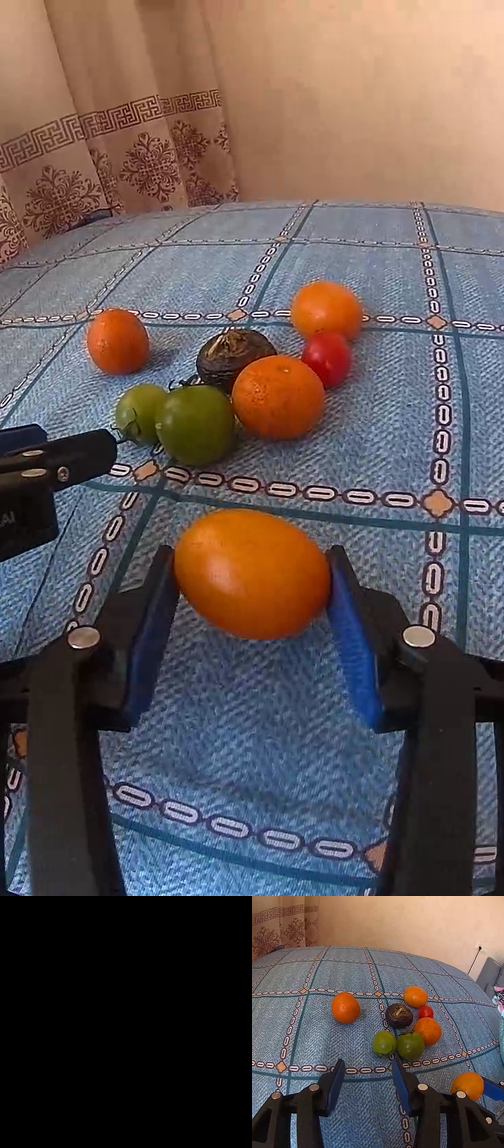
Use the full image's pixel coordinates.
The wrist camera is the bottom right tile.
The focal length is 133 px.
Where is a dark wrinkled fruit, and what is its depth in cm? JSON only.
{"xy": [399, 1015], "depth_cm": 17.0}
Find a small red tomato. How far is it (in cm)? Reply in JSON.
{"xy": [426, 1012], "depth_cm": 18.4}
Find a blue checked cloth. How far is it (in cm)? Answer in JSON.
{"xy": [283, 1025], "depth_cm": 15.0}
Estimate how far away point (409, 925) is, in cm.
77.3
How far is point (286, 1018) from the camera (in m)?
0.16
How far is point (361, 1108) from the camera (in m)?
0.11
